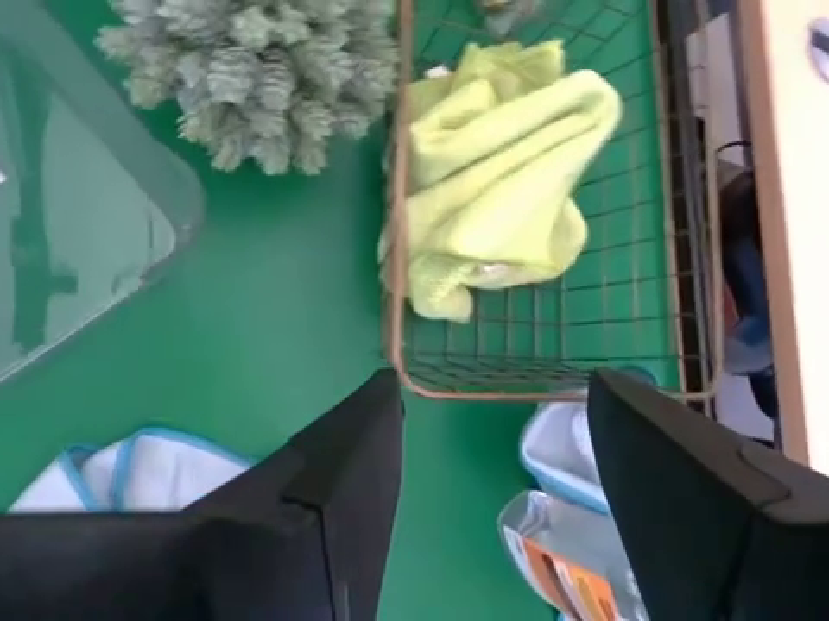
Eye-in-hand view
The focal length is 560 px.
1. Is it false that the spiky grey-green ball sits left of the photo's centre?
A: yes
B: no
B
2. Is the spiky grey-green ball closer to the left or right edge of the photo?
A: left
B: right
A
